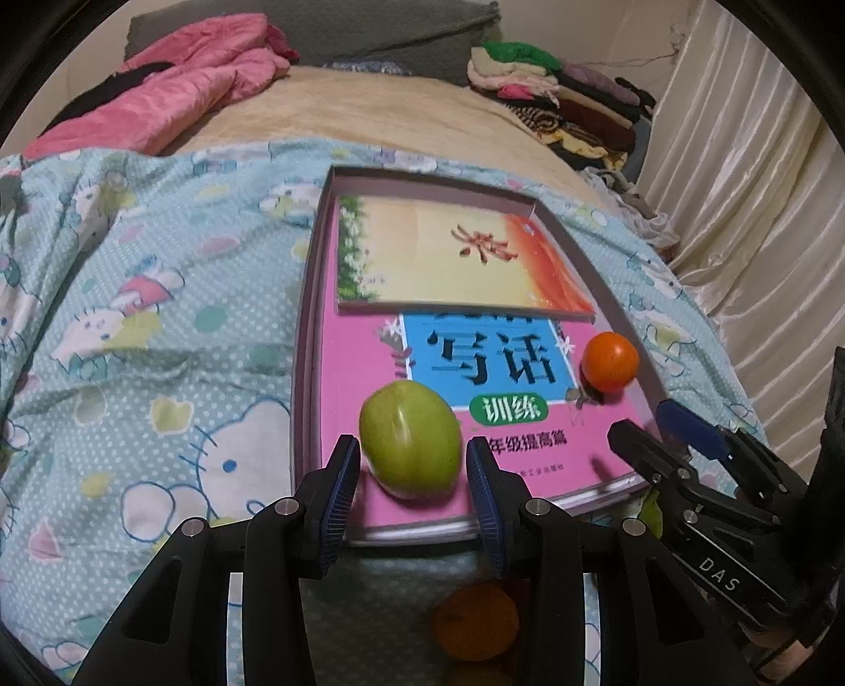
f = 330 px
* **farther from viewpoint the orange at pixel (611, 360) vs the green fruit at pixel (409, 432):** the orange
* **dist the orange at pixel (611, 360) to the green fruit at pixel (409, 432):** 14.8 centimetres
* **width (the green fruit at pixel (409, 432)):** 3.5 centimetres
